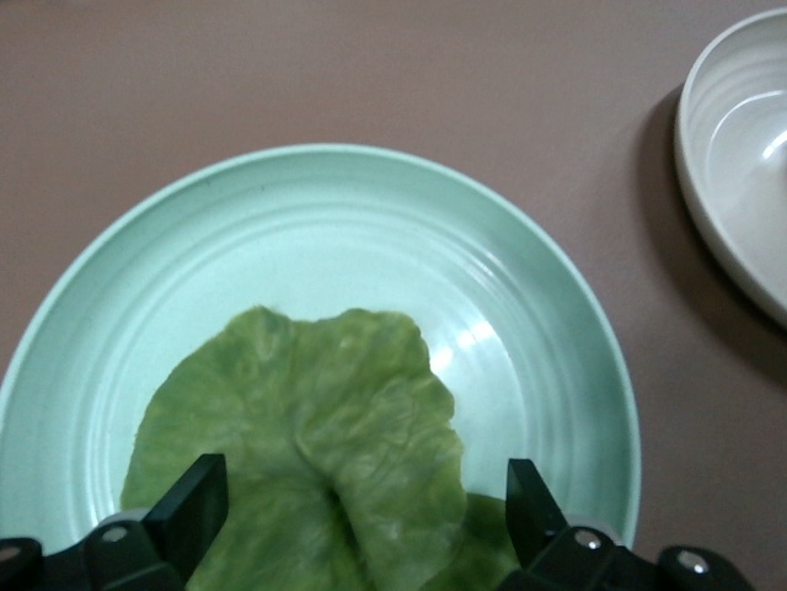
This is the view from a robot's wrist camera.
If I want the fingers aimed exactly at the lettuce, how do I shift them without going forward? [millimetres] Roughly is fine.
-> left by 19 mm, up by 10 mm
